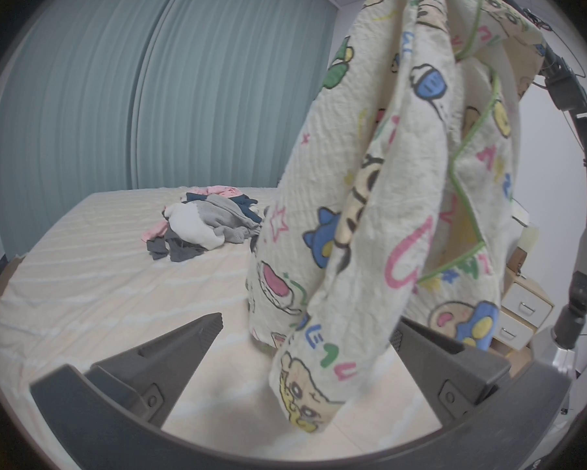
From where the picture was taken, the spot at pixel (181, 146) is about 107 centimeters away.
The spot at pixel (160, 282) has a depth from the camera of 28 centimeters.
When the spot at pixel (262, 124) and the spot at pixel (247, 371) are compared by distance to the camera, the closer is the spot at pixel (247, 371).
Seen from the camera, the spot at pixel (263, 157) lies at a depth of 156 centimeters.
